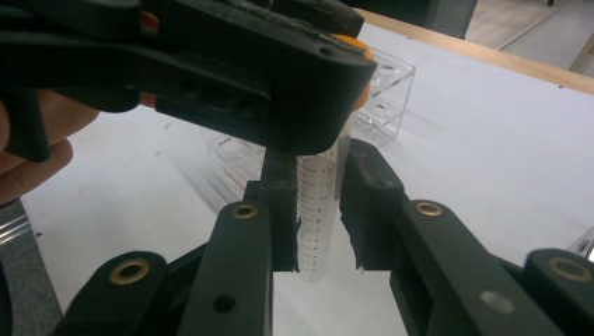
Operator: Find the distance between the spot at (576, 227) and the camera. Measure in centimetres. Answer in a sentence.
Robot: The camera is separated from the spot at (576, 227) by 21.8 cm.
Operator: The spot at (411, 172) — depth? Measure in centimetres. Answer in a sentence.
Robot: The distance between the lens and the spot at (411, 172) is 25.9 cm.
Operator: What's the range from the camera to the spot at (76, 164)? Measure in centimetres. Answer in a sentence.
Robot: Measured from the camera, the spot at (76, 164) is 27.0 cm away.
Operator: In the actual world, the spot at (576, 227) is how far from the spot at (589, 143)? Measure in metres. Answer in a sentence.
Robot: Measured point to point, the spot at (576, 227) and the spot at (589, 143) are 0.115 m apart.
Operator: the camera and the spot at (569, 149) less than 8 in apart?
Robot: No.
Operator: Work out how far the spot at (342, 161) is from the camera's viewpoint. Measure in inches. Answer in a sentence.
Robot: The z-distance from the camera to the spot at (342, 161) is 3.4 in.
